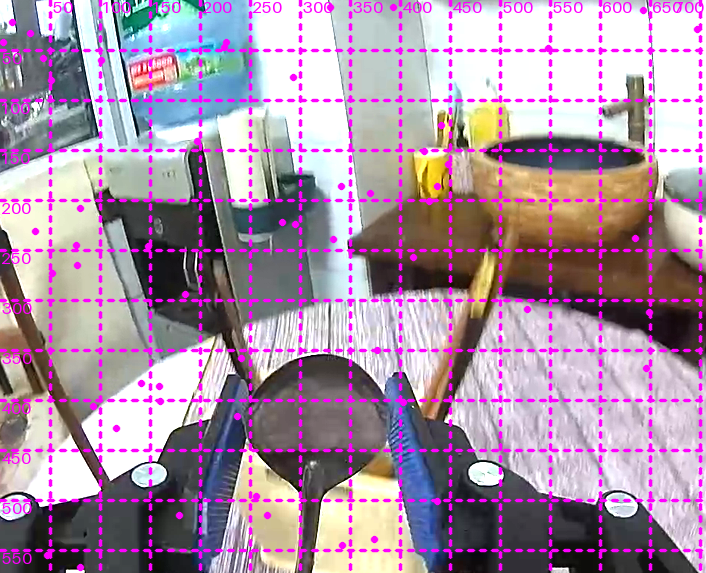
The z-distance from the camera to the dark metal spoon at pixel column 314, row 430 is 0.112 m.
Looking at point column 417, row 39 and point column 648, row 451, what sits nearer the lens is point column 648, row 451.
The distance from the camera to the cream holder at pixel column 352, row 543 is 0.260 m.
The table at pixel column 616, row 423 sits 0.402 m from the camera.
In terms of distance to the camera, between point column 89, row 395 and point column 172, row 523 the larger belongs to point column 89, row 395.
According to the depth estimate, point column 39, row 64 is 0.806 m from the camera.
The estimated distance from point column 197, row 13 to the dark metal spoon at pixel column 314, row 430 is 0.867 m.
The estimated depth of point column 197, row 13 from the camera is 0.726 m.
